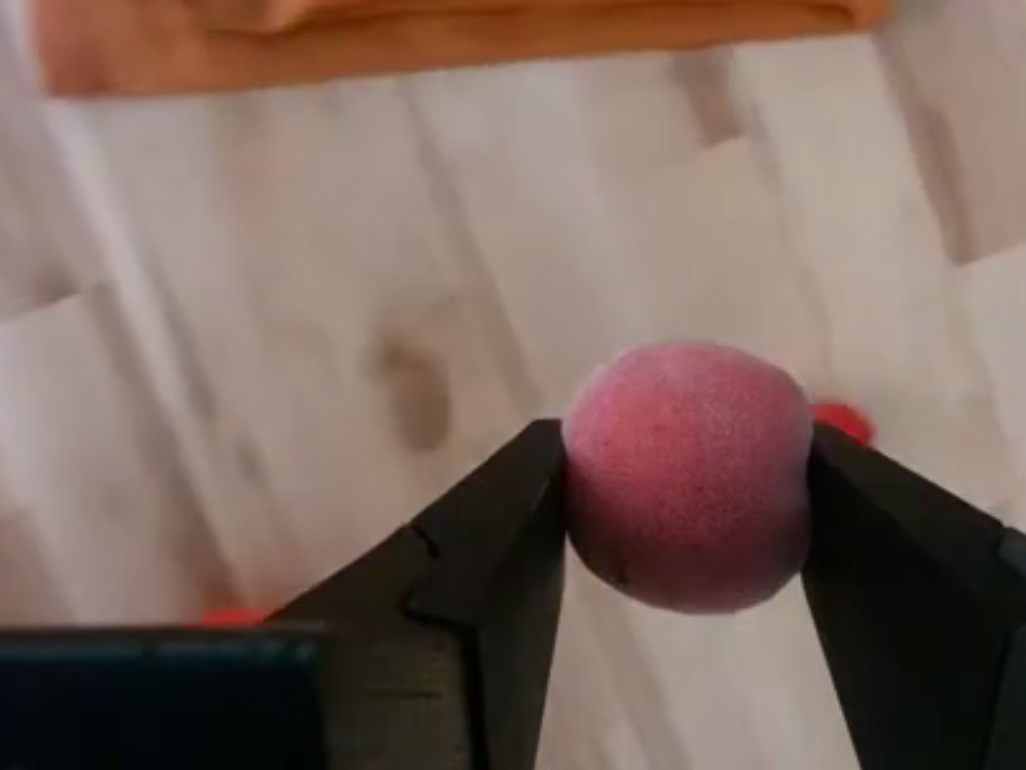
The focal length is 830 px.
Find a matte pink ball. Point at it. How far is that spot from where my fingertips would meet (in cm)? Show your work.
Where the fingertips would meet: pixel (694, 464), depth ≈ 11.0 cm
Matte pink ball: pixel (686, 477), depth ≈ 8.9 cm
Ahead = object depth - fingertip depth = 8.9 - 11.0 = -2.1 cm
Right of the fingertips ≈ -0.3 cm
Down from the fingertips ≈ -0.2 cm
Distance = √(ahead² + right² + down²) = √((-2.1)² + (-0.3)² + (-0.2)²) = 2.1 cm
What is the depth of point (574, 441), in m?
0.10
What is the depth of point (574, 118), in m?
0.23
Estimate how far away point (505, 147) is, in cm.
22.7
